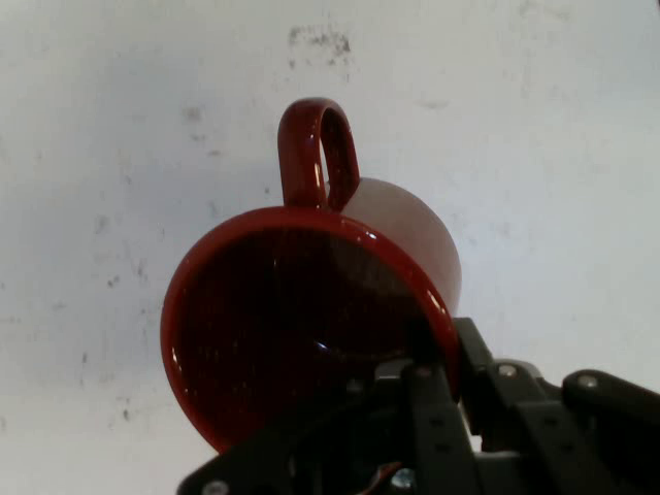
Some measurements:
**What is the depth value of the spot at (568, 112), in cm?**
33.0 cm

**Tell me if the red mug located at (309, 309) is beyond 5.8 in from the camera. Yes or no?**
yes

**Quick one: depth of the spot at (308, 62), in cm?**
34.9 cm

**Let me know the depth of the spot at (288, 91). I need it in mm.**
346 mm

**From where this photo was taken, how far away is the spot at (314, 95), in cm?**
34.5 cm

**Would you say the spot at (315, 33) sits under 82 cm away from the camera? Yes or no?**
yes

